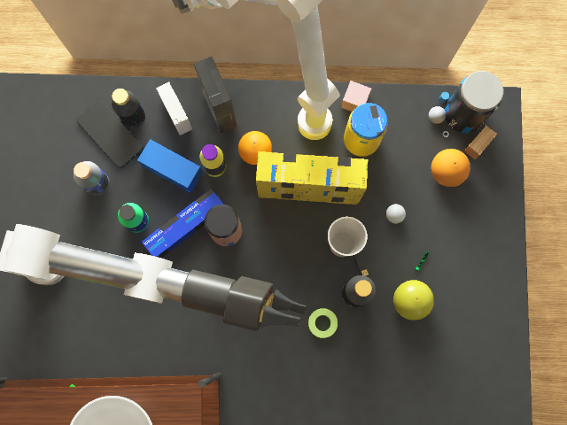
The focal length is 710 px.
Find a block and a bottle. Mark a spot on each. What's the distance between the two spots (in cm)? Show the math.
Block: at (355, 96), depth ~ 146.9 cm
Bottle: at (91, 178), depth ~ 138.6 cm
Offset across the image ~ 55.6 cm
Depth offset = 146.9 - 138.6 = 8.3 cm
Straight-line distance = sqrt(offset across the image**2 + depth offset**2) = sqrt(55.6**2 + 8.3**2) = 56.2 cm
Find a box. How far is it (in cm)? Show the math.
Pixel: (311, 178)
Edge pixels: (256, 174), (366, 182)
Span in pixels = sqrt((366 - 256)**2 + (182 - 174)**2) = 110 px
Real span ~ 20.6 cm
Depth = focal length * real span / span in pixels = 710 * 20.6 / 110 = 133.0 cm
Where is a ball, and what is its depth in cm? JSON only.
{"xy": [395, 213], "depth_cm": 143.2}
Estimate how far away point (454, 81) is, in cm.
228.2
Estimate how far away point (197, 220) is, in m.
1.43
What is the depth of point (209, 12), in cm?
194.9
